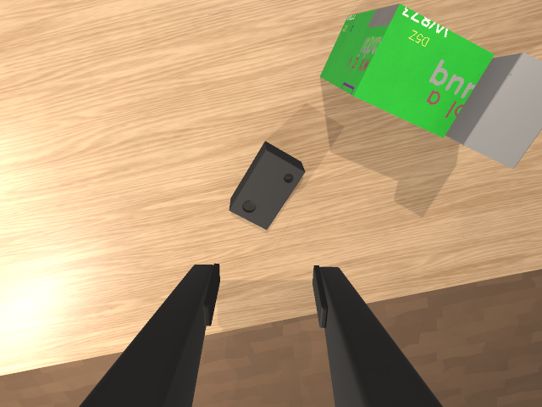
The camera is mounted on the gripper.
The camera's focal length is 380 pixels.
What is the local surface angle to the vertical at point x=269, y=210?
90°.
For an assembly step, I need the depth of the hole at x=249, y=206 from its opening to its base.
0.5 centimeters.
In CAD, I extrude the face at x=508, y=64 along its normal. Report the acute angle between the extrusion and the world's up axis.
76°.
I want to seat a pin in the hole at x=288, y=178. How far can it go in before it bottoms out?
1.0 centimeters.
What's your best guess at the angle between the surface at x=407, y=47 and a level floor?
0°.
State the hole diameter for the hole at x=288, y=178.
0.9 centimeters.
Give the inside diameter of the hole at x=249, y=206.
1.3 centimeters.
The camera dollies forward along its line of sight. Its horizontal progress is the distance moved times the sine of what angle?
24°.
